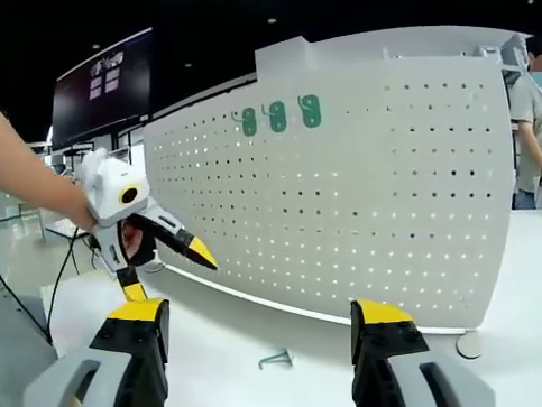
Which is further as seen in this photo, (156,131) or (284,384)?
(156,131)

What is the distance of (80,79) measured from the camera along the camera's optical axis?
62.3cm

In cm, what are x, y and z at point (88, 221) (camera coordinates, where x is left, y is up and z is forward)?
(23.3, -2.7, 23.9)

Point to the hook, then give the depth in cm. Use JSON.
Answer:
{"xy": [277, 358], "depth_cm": 26.9}

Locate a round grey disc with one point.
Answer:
(469, 343)

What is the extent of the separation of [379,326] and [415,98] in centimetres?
25.7

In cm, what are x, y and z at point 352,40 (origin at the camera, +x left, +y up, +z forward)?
(-103.3, 194.7, 226.4)

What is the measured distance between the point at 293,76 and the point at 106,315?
0.522 meters

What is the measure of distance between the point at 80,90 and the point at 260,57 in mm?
2743

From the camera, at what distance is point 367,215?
11.28 inches

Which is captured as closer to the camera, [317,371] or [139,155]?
[317,371]

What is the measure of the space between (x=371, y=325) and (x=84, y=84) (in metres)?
1.068

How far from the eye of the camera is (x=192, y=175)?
0.444 m

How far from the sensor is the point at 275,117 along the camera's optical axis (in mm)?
326

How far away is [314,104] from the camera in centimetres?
29.2

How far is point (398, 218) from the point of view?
0.870 ft

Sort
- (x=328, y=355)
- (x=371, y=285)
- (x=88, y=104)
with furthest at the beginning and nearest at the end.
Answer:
(x=88, y=104) → (x=371, y=285) → (x=328, y=355)

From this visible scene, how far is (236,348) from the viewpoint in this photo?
293 mm

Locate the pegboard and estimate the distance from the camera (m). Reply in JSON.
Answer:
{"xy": [377, 196], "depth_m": 0.275}

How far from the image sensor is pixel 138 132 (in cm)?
531.4
